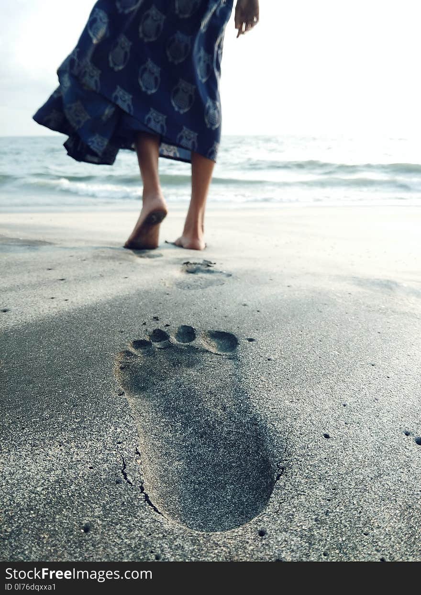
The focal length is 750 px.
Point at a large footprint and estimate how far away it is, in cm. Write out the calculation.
Location: (197, 429)
Edges: (160, 329), (231, 527)
Apparent size = sqrt((231 - 160)^2 + (527 - 329)^2) = 210 px
Actual size ≈ 17.0 cm
Depth = focal length * actual size / apparent size = 750 * 17.0 / 210 = 60.7 cm
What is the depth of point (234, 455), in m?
0.593
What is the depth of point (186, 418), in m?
0.618
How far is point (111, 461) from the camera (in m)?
0.577
